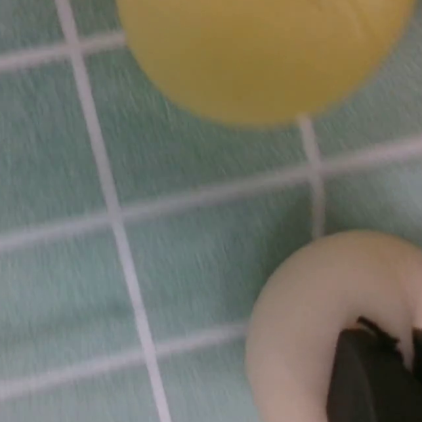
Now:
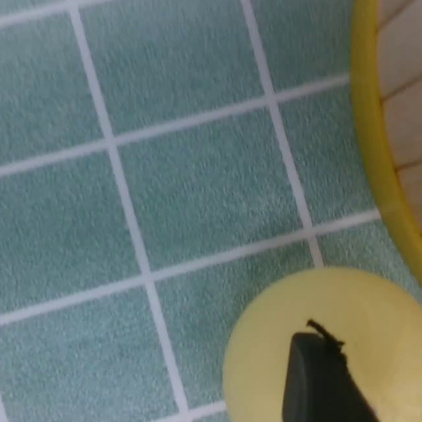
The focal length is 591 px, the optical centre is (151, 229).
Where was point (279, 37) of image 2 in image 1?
out of view
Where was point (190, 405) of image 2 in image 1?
[85, 32]
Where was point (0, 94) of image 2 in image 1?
out of view
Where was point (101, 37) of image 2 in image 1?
out of view
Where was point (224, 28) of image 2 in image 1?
out of view
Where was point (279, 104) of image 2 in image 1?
out of view
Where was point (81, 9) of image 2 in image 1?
out of view
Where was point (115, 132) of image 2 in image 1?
out of view
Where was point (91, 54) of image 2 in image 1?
out of view
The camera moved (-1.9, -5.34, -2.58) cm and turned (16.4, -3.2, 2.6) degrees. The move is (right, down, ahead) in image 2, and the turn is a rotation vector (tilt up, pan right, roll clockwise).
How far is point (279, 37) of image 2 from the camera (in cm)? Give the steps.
In image 1: out of view, so can't triangulate
Depth by eye ≈ 17.3 cm
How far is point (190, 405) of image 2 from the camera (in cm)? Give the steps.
In image 1: (85, 32)
Lens distortion: small
Corrected for the turn = (85, 32) rotated by (-16.4, 3.2, -2.6) degrees = (116, 211)
Shift in y = 211 - 405 = -194 px
Pixels from centre = 211 - 229 = -18 px
Depth = (focal length · move down - pixels from centre · move ahead) / shift = (591 · (-5.34) - (-18) · (-2.58)) / (-194) = (-3155.94 - 46.44) / (-194) = -3202.38 / (-194) = 16.5 cm
